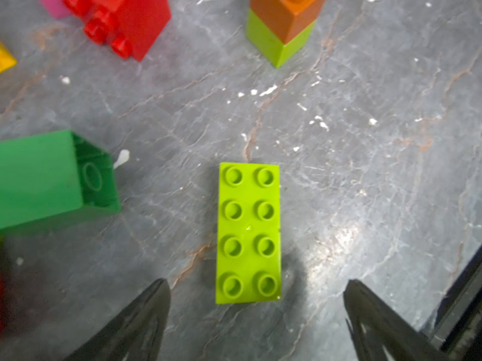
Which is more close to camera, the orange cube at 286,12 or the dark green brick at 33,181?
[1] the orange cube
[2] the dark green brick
2
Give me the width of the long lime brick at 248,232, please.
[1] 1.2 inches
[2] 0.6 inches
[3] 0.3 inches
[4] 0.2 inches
1
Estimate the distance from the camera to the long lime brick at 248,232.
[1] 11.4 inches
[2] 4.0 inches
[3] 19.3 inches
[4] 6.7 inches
2
